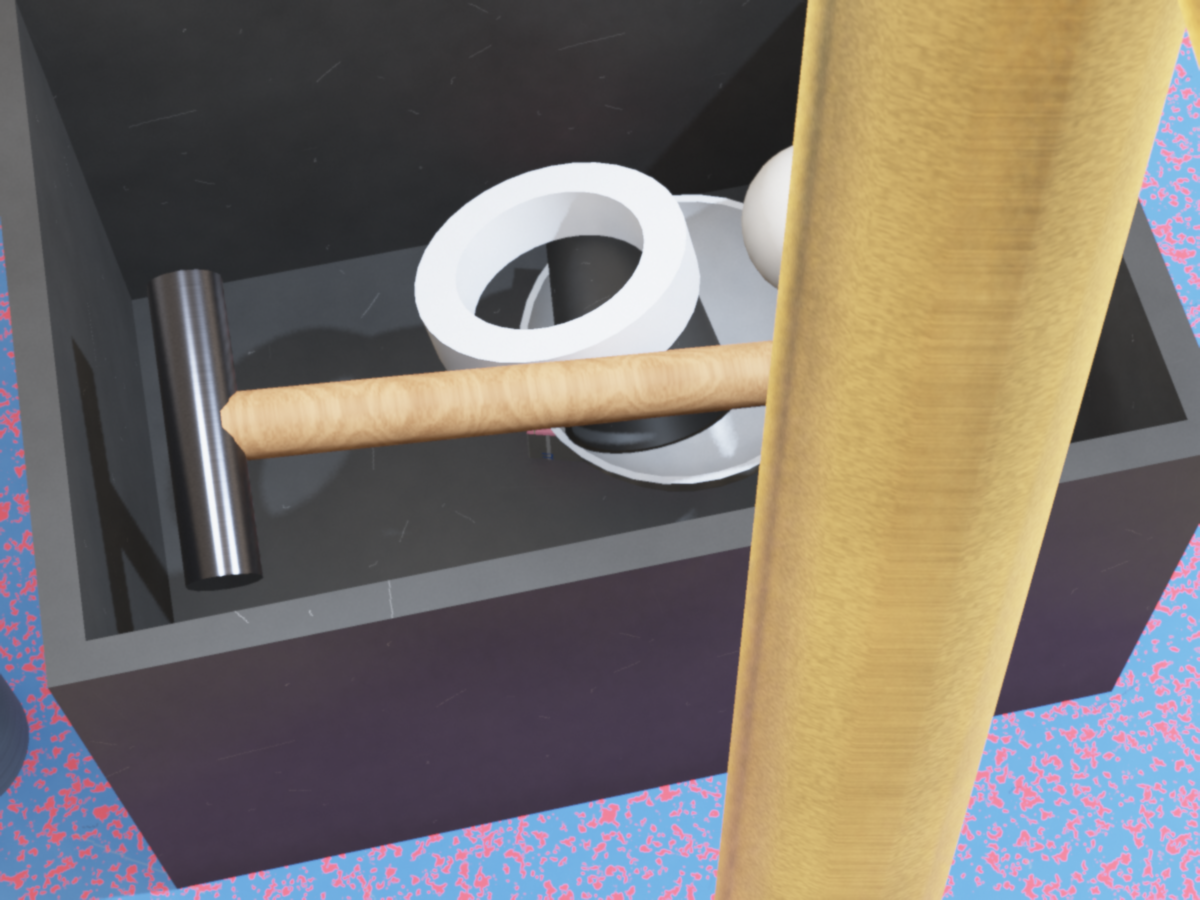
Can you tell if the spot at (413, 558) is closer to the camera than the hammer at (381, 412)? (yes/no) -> No
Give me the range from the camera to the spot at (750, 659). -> 49.2 cm
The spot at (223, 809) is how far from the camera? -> 81.2 cm
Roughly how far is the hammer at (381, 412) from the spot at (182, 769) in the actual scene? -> 14.7 cm
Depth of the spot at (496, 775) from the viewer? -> 84.3 cm
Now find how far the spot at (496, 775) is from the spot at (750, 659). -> 36.8 cm
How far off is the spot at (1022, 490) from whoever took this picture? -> 41.4 cm
